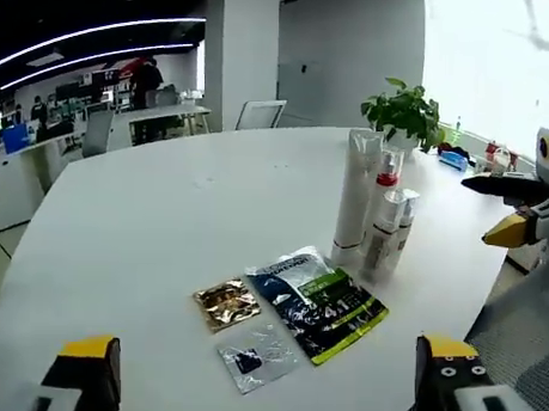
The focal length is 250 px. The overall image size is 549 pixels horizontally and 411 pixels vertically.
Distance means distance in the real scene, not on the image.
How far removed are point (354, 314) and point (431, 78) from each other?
8.728 ft

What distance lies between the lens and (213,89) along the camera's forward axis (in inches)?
110.32

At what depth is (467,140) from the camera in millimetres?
1798

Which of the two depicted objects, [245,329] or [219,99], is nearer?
[245,329]

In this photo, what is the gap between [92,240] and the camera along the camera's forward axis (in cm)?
36.4

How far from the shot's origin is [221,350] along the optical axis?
0.720 ft

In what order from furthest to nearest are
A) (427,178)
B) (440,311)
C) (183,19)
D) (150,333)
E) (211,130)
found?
(183,19), (211,130), (427,178), (440,311), (150,333)

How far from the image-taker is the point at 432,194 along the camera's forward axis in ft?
2.108

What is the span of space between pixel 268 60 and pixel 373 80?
1285 mm

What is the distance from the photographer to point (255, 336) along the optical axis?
0.239m

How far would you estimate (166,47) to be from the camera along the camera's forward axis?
14.753 feet

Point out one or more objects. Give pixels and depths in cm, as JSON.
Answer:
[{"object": "white table", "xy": [139, 238], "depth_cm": 38.0}, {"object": "gold sachet", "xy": [225, 301], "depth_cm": 28.0}]

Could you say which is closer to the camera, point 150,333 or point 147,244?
point 150,333

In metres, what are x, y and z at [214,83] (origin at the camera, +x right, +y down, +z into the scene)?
(-0.702, -1.493, 2.741)

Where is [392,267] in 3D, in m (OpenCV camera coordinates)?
(0.170, 0.085, 0.325)

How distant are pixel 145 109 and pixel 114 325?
11.671 feet

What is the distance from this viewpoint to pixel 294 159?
80.4cm

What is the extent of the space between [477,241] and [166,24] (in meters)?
6.120
